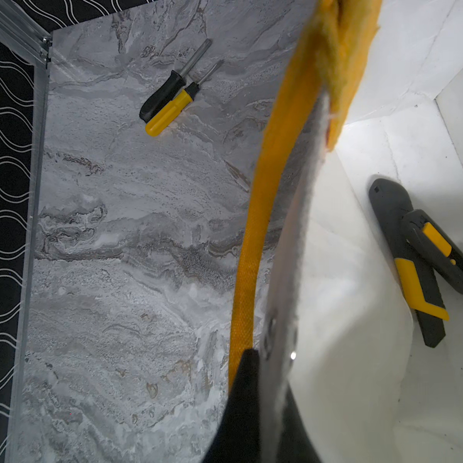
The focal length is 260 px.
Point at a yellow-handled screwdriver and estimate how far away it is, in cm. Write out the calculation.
Pixel: (174, 107)
Edges: (147, 133), (222, 60)
Size in the image = √((222 - 147)² + (133 - 60)²) = 105 px
Real size ≈ 14.1 cm
Depth = focal length · real size / size in the image = 260 · 14.1 / 105 = 34.9 cm
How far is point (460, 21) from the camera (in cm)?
17.0
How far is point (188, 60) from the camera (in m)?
0.374
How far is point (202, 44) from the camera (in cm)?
37.2
